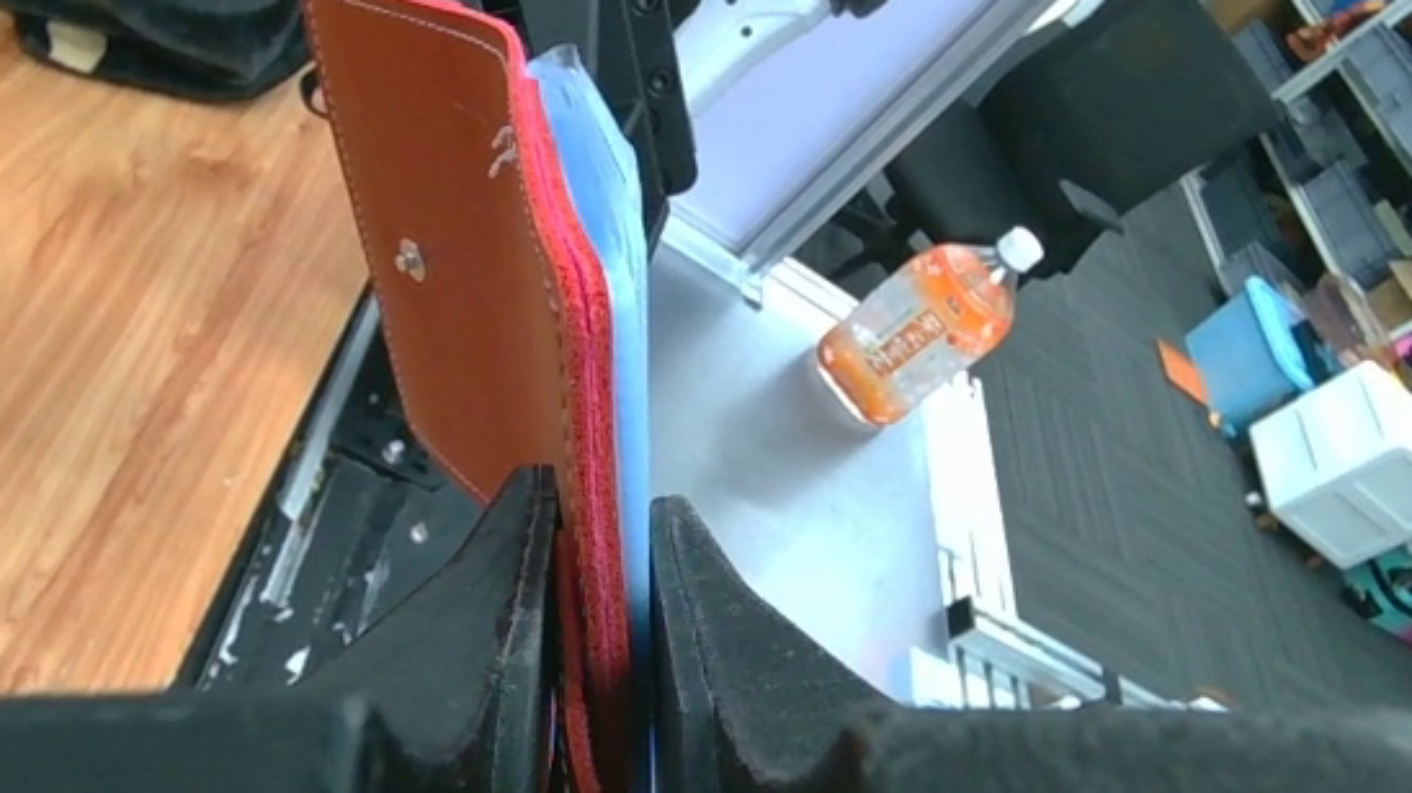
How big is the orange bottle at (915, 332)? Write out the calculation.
Actual span: about 20.4 cm
Edges: (834, 393), (1036, 242)
Span in the image = sqrt((1036 - 834)^2 + (393 - 242)^2) = 252 px
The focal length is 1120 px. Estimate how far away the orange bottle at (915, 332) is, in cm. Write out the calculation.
Depth = focal length * actual span / span in the image = 1120 * 20.4 / 252 = 90.7 cm
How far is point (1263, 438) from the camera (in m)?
3.632
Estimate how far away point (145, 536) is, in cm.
54.0
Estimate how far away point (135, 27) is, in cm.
66.5
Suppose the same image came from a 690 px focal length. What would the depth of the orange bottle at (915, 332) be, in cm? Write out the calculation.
Depth = focal length * actual span / span in the image = 690 * 20.4 / 252 = 55.9 cm
